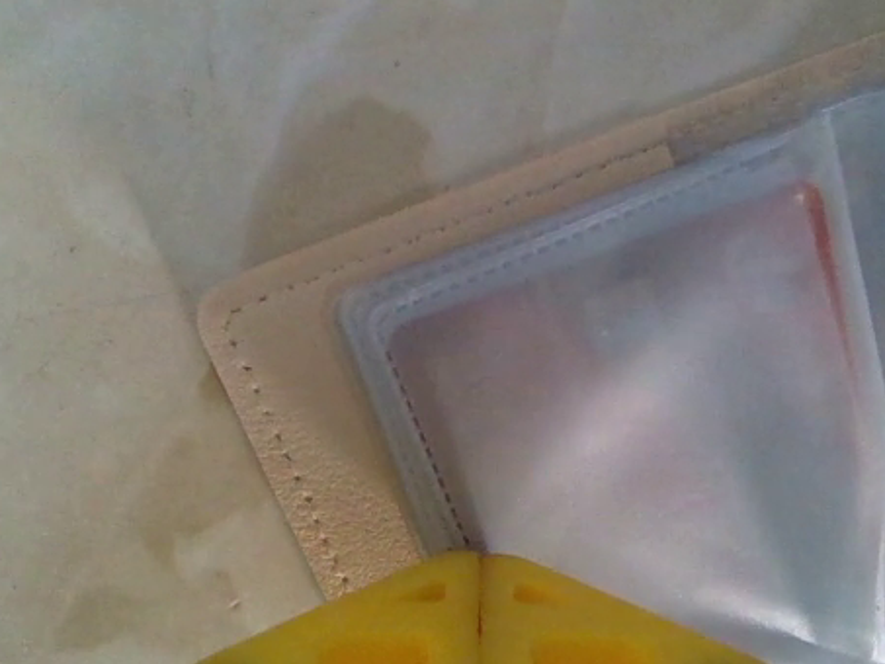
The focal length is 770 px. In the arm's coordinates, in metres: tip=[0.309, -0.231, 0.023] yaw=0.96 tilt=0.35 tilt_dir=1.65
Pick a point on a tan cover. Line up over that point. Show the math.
Tan cover: pixel (301, 444)
Going straight down, the gripper lands at: (459, 552)
Offset right in the image ≈ -0.020 m
Offset up in the image ≈ 0.018 m
Image right, in the arm's axes = (cos(yaw), sin(yaw)) = (cos(0.96), sin(0.96)) = (0.574, 0.819)
Image up, in the arm's axes = (-sin(yaw), cos(yaw)) = (-0.819, 0.574)
Move = offset right × image right + offset up × image up = -0.020 × (0.574, 0.819) + 0.018 × (-0.819, 0.574) = (-0.026, -0.006) m
New position = tip + move = (0.309, -0.231) + (-0.026, -0.006) = (0.283, -0.237) m
Length of the move = √((-0.026)² + (-0.006)²) = 0.027 m
Already lined up (within 0.02 m)? 0.027 ≥ 0.02, so no
